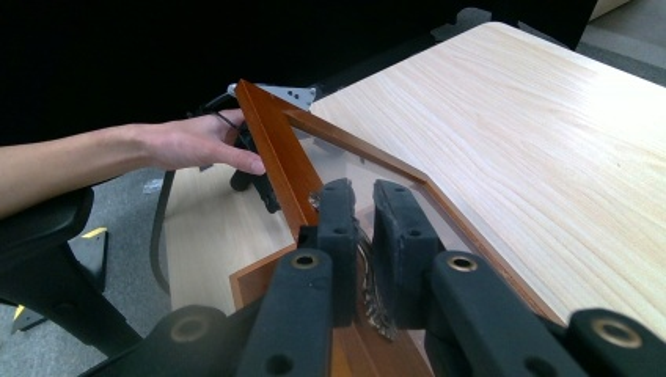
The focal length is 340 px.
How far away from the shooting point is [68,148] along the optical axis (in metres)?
0.351

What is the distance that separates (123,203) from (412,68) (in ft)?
5.079

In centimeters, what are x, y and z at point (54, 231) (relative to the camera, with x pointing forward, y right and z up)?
(33.8, -27.8, -4.4)

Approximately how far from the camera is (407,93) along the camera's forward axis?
1.636ft

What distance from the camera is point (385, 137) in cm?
44.9

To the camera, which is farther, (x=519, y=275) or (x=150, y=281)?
(x=150, y=281)

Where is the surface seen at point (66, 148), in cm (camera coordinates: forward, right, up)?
(35.1, -27.6, 4.1)

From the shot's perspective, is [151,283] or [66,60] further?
[151,283]

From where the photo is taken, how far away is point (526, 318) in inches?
2.14

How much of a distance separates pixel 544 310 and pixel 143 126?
406 mm

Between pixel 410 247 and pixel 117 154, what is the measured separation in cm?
37.6

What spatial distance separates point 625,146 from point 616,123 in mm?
37

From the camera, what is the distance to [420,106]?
0.473m

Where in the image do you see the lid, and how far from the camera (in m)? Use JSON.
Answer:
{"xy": [270, 148], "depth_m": 0.190}

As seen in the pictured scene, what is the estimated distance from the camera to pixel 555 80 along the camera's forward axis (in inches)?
17.33

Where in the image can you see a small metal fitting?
[369, 275]

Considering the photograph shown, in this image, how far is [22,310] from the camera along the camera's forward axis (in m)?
1.278

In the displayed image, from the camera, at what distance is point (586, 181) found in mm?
336

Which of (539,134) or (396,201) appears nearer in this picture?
(396,201)
